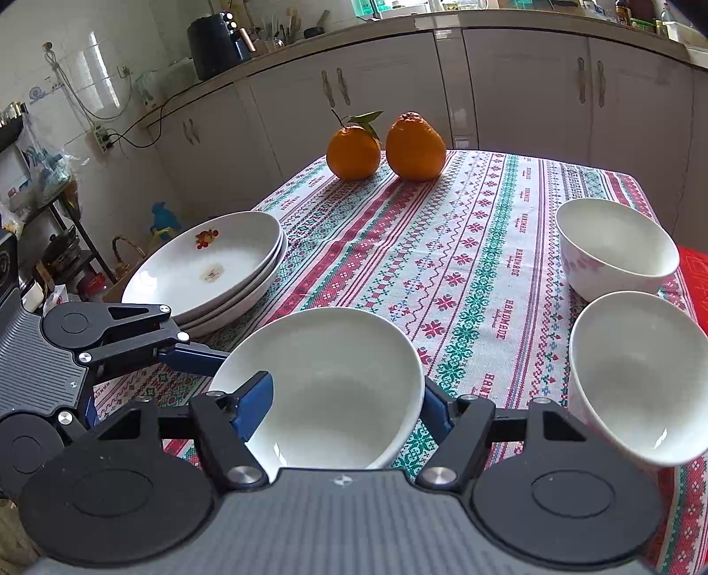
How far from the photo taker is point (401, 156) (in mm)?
394

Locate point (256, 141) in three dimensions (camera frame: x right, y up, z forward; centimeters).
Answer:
(-37.9, 70.9, 128.6)

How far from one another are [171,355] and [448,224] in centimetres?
28.7

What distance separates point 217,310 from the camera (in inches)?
9.72

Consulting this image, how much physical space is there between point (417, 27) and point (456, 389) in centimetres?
100.6

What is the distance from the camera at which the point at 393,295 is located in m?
0.270

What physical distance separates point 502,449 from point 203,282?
0.323 metres

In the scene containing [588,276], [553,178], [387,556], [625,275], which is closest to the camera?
[387,556]

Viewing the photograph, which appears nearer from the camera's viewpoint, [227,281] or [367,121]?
[227,281]

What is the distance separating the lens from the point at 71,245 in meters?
1.118

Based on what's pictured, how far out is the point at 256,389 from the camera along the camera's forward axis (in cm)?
12.2

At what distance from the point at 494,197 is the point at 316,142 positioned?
100.7 cm

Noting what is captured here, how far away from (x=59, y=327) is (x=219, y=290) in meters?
0.196

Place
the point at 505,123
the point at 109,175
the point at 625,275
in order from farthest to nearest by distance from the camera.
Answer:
the point at 109,175 → the point at 505,123 → the point at 625,275

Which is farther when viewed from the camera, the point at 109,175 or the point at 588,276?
the point at 109,175

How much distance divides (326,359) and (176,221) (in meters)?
1.760

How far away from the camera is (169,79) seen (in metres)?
1.244

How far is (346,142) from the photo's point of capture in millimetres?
425

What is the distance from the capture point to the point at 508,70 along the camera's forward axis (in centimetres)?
68.8

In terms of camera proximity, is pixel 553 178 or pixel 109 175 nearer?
pixel 553 178

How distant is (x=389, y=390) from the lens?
150 millimetres

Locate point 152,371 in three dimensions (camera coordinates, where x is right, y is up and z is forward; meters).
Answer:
(-0.181, -0.065, 0.272)

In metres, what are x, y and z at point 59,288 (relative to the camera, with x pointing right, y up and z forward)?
(-1.030, 0.056, 0.867)
